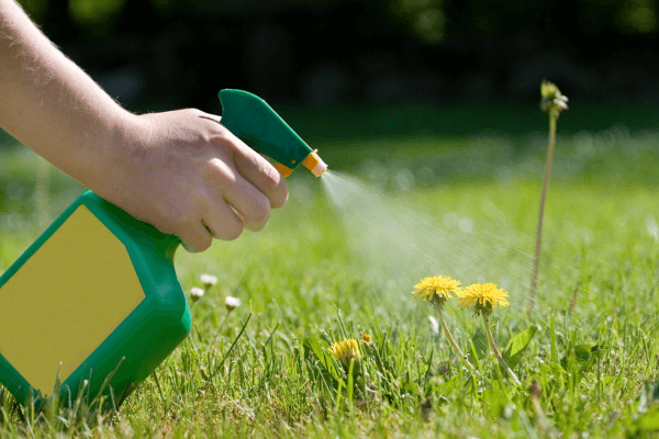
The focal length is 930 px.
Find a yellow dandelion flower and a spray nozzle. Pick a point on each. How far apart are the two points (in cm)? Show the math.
Yellow dandelion flower: at (436, 288), depth ~ 64.6 cm
Spray nozzle: at (267, 132), depth ~ 68.8 cm
Difference in the image plane ~ 16.5 cm
Depth difference = 68.8 - 64.6 = 4.2 cm
Straight-line distance = sqrt(difference in the image plane**2 + depth difference**2) = sqrt(16.5**2 + 4.2**2) = 17.0 cm
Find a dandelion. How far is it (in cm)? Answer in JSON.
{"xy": [555, 110], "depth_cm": 73.4}
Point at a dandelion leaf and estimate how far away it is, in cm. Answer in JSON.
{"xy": [518, 346], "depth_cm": 66.0}
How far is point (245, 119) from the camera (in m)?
0.689
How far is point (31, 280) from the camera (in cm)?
68.1
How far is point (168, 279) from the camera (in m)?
0.666
